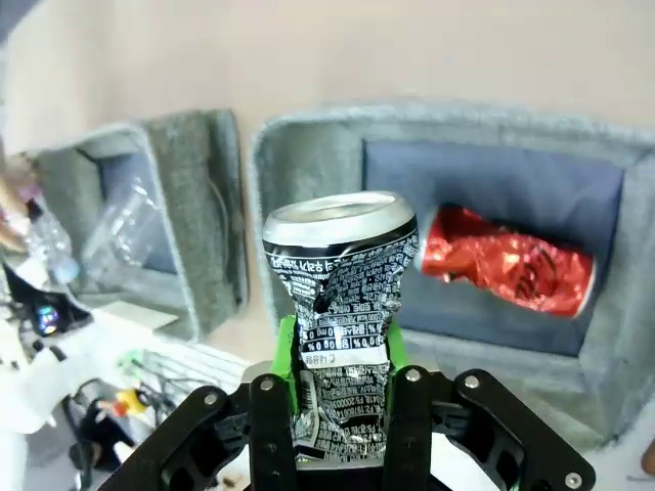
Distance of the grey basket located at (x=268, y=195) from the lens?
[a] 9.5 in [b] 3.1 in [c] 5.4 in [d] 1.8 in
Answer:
[a]
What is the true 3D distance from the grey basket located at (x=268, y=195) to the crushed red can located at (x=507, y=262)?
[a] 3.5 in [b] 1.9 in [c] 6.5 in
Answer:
[c]
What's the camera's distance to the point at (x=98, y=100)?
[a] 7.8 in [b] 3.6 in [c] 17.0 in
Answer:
[c]
